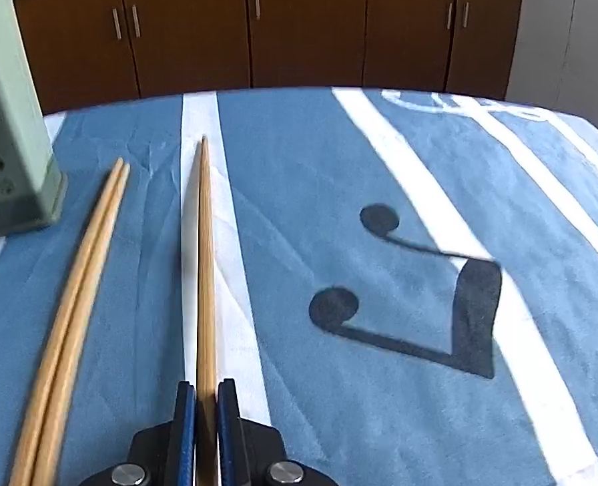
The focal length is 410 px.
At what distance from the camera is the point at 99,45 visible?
109.6 centimetres

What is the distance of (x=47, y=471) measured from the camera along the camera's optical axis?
0.101 metres

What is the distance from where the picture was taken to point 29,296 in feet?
0.529

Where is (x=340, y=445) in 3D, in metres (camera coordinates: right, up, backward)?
(0.017, -0.067, -0.127)

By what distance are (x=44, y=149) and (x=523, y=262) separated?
0.907 feet

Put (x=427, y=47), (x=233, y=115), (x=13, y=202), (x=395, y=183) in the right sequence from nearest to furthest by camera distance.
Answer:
(x=13, y=202), (x=395, y=183), (x=233, y=115), (x=427, y=47)

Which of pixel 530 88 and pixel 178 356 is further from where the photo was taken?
pixel 530 88

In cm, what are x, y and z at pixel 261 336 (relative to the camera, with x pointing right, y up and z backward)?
(-1.4, -3.6, -15.8)

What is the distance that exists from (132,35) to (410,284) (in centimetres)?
127.7

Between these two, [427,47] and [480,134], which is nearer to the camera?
[480,134]

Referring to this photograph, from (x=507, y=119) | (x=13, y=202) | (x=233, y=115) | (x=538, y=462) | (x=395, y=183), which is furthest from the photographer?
(x=507, y=119)

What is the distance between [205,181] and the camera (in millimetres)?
232

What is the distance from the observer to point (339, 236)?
0.207m

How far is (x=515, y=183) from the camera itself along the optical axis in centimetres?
27.4

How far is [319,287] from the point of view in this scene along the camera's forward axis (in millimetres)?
180

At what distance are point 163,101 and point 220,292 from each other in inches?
8.77

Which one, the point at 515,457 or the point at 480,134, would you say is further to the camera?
the point at 480,134

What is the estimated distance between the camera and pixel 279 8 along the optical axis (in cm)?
120.6

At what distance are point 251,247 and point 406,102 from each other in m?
0.244

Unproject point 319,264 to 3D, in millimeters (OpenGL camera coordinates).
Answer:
(9, -10, -191)

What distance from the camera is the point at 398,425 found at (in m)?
0.134

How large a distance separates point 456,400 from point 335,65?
1.437 meters

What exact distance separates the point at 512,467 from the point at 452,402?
0.120ft
